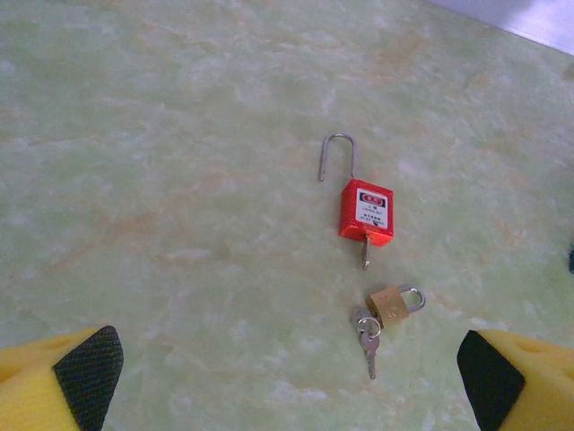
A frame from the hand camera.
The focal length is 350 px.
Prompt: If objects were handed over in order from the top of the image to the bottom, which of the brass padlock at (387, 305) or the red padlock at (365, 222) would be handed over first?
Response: the red padlock

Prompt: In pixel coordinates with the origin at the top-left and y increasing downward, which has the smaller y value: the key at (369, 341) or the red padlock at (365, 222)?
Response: the red padlock

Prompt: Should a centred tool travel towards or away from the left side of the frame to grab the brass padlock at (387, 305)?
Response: away from

